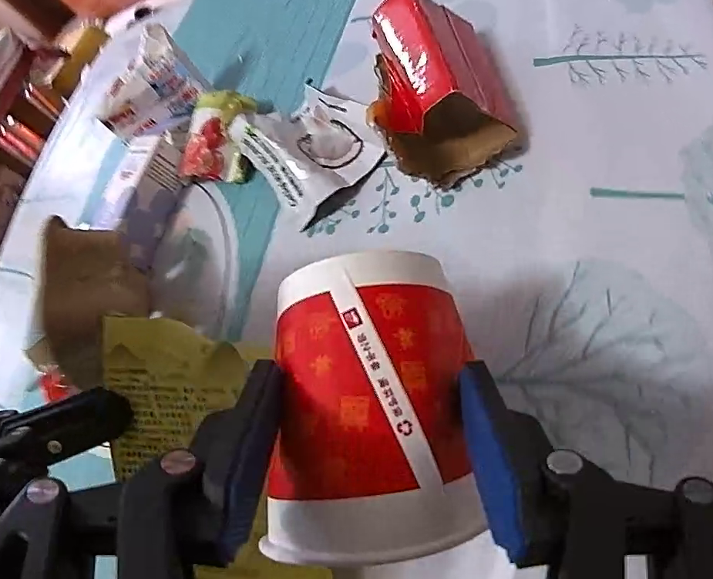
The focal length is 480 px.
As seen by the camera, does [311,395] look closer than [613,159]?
Yes

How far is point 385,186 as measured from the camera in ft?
0.747

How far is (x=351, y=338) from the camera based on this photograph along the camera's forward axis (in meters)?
0.107

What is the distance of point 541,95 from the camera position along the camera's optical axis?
0.673 feet

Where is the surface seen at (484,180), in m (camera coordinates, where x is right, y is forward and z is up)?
(0.058, 0.205, 0.049)

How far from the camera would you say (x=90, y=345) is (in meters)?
0.199

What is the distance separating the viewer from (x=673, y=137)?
0.169m

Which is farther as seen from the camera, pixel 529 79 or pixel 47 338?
pixel 529 79

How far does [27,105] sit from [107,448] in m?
1.358

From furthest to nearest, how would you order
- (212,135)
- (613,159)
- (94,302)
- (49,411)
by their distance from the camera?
(212,135)
(94,302)
(613,159)
(49,411)

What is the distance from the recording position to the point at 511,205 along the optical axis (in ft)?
0.640

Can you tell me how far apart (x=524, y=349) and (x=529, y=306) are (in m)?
0.017

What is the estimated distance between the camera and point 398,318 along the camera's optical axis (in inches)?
4.33

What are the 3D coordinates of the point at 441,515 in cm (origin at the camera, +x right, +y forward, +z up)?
(1.8, 9.3, -4.9)

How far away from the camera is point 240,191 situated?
10.72 inches

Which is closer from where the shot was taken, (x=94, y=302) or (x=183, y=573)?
(x=183, y=573)

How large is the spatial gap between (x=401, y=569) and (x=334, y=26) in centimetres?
32.4

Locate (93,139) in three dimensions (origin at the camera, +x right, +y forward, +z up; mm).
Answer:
(-264, 401, 144)

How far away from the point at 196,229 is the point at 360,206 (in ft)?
0.365

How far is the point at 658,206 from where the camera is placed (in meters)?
0.165

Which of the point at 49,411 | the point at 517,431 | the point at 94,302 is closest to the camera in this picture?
the point at 517,431

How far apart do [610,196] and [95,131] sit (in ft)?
1.491
